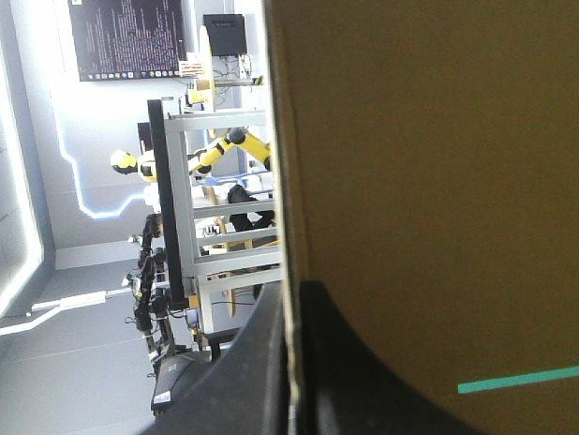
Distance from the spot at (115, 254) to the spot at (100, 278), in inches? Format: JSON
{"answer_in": 17.7}

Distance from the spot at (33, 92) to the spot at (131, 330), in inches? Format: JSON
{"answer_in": 111.2}

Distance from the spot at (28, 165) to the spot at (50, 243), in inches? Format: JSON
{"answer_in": 39.5}

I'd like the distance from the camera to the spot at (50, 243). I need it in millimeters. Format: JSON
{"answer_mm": 5626}

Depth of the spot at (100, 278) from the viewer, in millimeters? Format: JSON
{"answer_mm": 5552}

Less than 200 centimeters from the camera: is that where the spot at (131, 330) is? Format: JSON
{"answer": false}

